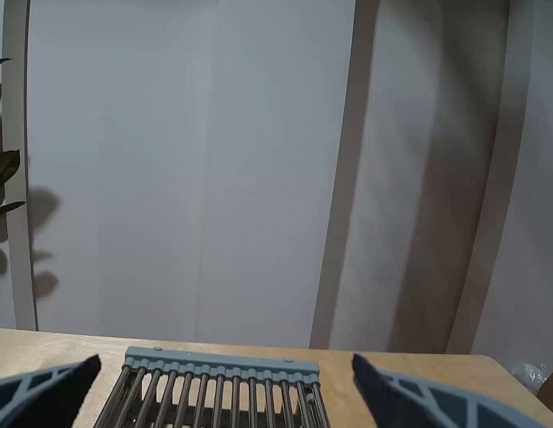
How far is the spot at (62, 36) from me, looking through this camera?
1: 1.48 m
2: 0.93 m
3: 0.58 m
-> 1
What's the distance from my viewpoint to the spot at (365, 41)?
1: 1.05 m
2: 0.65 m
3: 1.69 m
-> 3
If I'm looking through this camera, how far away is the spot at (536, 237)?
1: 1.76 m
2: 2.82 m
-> 1
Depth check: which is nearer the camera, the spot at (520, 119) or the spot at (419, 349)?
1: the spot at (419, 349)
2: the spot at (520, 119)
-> 2
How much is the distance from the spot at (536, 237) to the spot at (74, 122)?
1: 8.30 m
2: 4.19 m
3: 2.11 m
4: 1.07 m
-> 3
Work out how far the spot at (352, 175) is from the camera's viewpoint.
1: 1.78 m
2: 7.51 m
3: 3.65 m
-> 1
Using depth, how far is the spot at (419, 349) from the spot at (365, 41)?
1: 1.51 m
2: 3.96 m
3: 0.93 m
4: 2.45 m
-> 1
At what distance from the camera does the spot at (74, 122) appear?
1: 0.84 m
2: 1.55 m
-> 2
